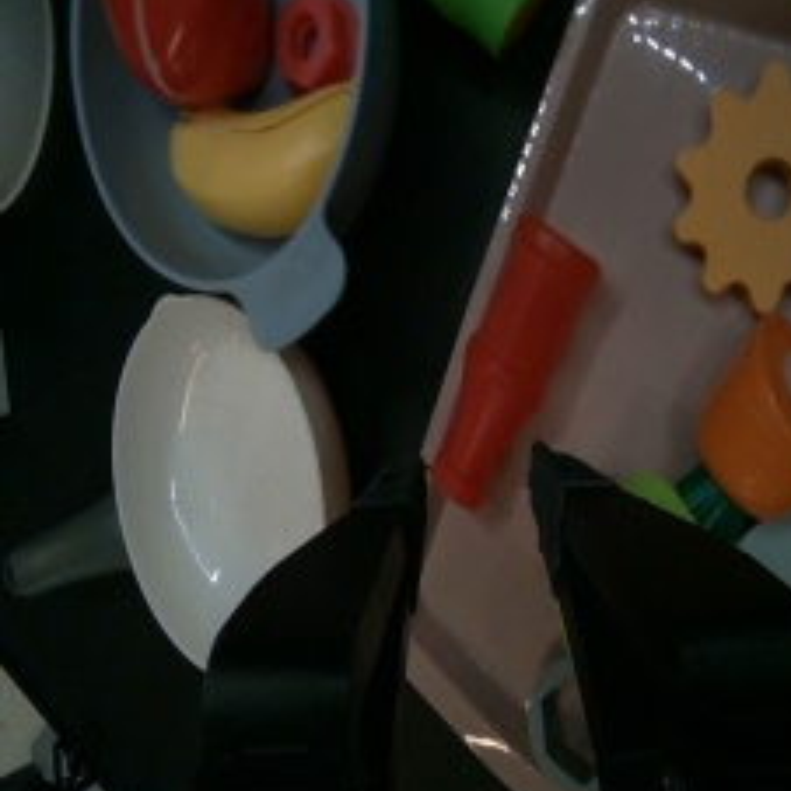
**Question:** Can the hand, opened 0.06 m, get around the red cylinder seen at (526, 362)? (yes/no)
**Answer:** Yes.

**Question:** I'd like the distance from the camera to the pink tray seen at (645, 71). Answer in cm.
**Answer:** About 19.5 cm from the camera.

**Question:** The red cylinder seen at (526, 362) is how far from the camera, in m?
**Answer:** That's 0.191 m.

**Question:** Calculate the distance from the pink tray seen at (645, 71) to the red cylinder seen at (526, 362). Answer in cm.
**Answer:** About 9.0 cm, straight-line.

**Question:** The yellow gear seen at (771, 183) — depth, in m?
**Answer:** Approximately 0.185 m.

